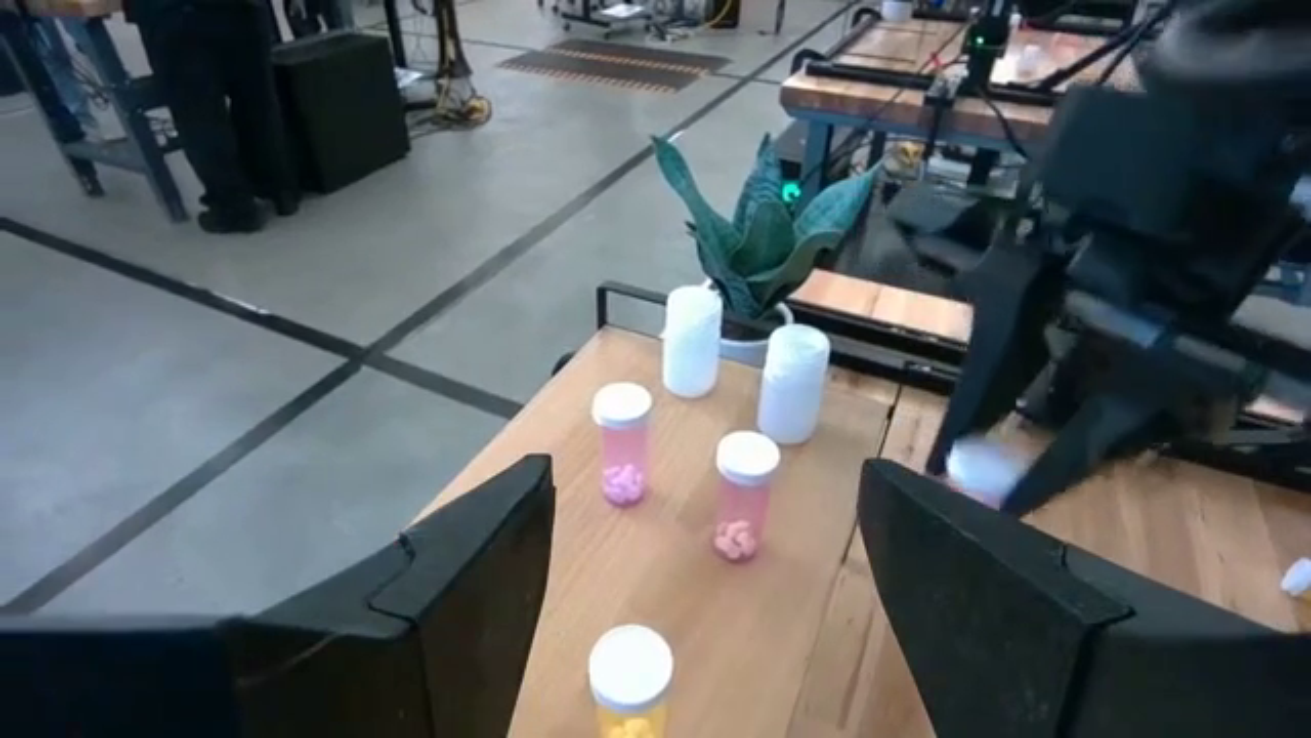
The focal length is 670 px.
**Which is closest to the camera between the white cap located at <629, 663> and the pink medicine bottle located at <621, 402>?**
white cap

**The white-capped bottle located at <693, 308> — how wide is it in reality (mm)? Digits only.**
32

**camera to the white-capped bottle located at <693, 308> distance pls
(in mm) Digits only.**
372

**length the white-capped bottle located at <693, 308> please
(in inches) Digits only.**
2.6

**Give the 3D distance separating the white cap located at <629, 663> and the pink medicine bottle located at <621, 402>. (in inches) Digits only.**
4.9

